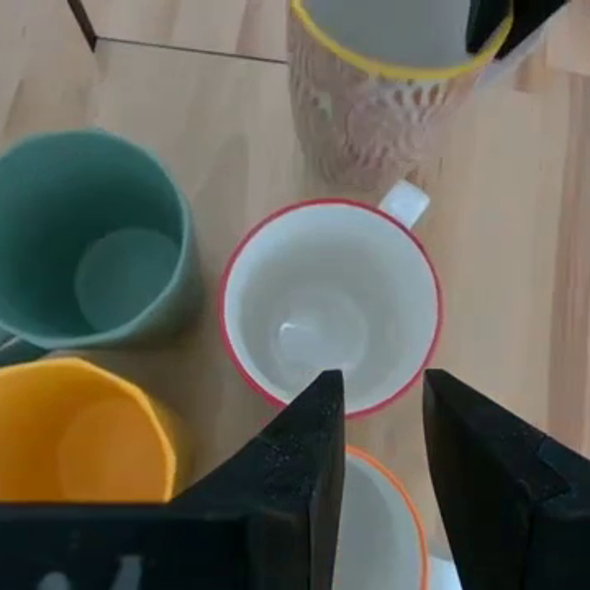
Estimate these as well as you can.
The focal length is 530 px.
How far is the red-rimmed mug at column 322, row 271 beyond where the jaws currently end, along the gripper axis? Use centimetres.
11.4
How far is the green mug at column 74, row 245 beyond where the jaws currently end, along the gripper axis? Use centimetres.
17.6
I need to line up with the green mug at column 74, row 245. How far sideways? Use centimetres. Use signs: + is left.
15.0
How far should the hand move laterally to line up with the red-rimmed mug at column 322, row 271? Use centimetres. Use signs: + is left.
1.7
